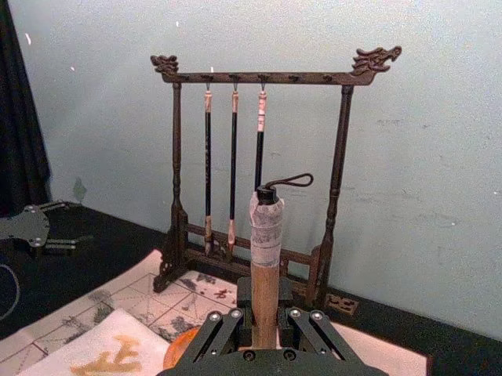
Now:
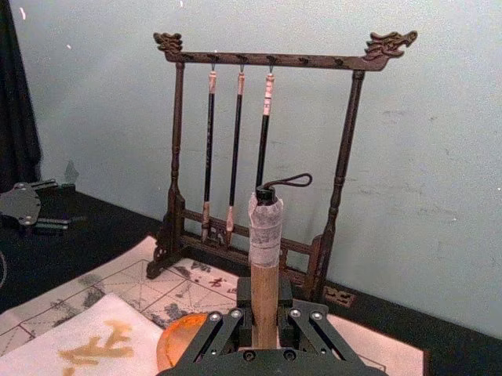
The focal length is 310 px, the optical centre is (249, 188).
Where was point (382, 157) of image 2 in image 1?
[377, 166]
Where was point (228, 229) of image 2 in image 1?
[230, 242]
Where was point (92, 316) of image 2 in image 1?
[102, 331]
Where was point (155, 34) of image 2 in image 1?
[152, 57]
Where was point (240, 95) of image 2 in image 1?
[235, 112]
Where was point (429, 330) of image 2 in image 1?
[433, 335]
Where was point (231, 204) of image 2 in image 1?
[232, 218]
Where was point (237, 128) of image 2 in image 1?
[233, 145]
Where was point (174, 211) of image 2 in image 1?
[178, 225]
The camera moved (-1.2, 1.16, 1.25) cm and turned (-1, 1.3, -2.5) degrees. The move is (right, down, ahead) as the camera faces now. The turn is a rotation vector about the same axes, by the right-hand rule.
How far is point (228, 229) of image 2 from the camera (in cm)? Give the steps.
Same point in image 1: (230, 242)
Lens distortion: small
Corrected for the turn = (230, 242) rotated by (1, -1.3, 2.5) degrees = (221, 236)
Disparity in x = 221 - 228 = -7 px, too small to triangulate
Depth ≈ 45.2 cm
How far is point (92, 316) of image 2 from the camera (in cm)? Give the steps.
Same point in image 1: (102, 331)
Lens distortion: small
Corrected for the turn = (102, 331) rotated by (1, -1.3, 2.5) degrees = (88, 319)
Disparity in x = 88 - 92 = -4 px, too small to triangulate
Depth ≈ 39.8 cm
